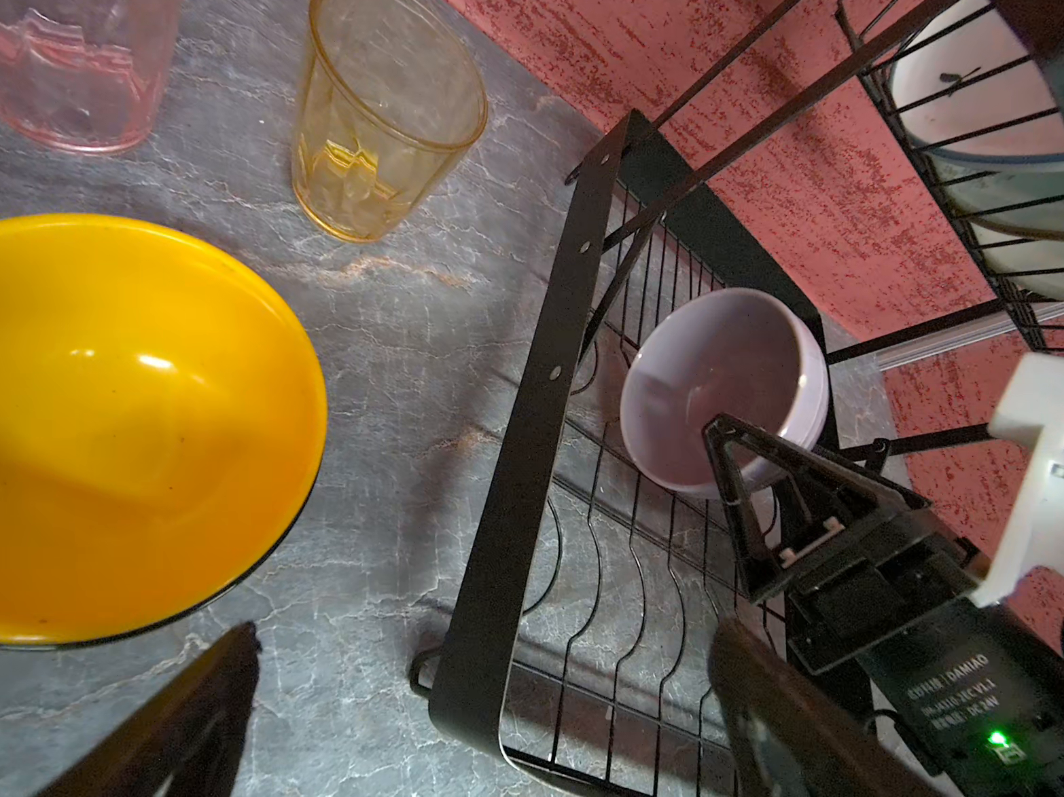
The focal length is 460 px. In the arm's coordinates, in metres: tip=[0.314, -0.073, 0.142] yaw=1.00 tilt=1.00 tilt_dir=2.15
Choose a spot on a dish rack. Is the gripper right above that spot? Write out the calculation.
Dish rack: at (564, 679)
Spot straight below the gripper: (312, 628)
Offset right in the image ≈ 0.136 m
Offset up in the image ≈ -0.027 m
Image right, in the arm's axes = (cos(yaw), sin(yaw)) = (cos(1.00), sin(1.00)) = (0.540, 0.841)
Image up, in the arm's axes = (-sin(yaw), cos(yaw)) = (-0.841, 0.540)
Move = offset right × image right + offset up × image up = 0.136 × (0.540, 0.841) + (-0.027) × (-0.841, 0.540) = (0.096, 0.100) m
New position = tip + move = (0.314, -0.073) + (0.096, 0.100) = (0.410, 0.027) m
Distance to move = √(0.096² + 0.100²) = 0.139 m
Lined up (within 0.02 m)? 0.139 ≥ 0.02, so no
